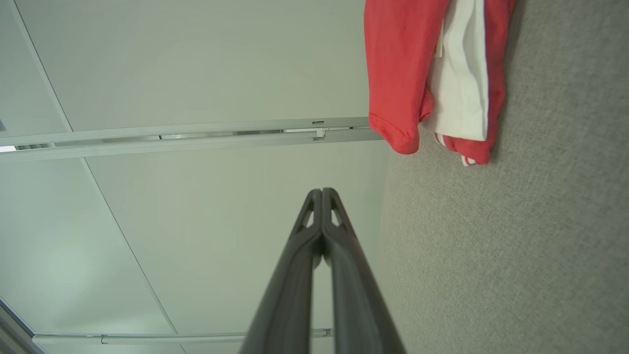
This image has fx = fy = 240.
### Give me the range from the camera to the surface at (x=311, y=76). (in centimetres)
53.0 cm

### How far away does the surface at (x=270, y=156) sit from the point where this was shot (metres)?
0.604 m

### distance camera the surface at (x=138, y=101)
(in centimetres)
52.2 cm

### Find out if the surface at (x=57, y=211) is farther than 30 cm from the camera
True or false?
true

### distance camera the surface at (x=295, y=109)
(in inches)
21.9 in

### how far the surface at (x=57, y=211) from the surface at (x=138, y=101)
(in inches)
16.9 in

